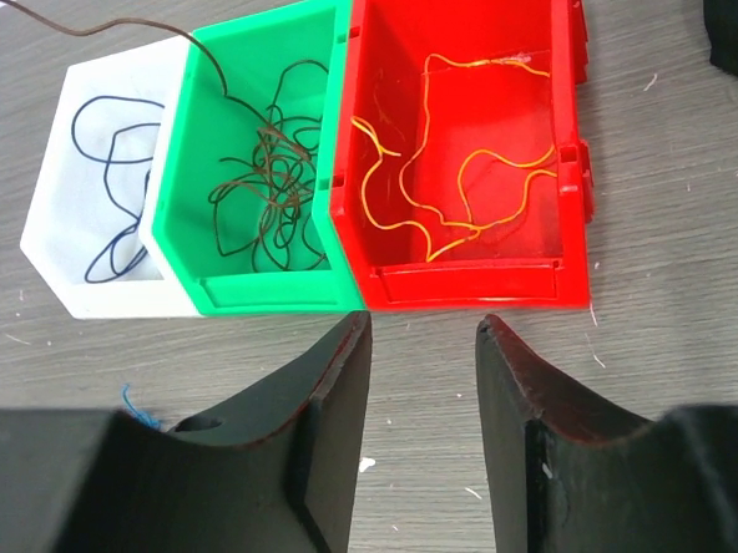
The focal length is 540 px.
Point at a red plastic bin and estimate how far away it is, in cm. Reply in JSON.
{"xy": [471, 10], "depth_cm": 30.7}
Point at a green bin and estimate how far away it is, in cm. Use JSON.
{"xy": [256, 42], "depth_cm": 34.5}
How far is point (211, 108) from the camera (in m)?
0.351
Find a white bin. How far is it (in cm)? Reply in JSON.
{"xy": [75, 219], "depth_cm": 38.4}
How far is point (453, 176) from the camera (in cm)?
33.4
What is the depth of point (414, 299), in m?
0.288
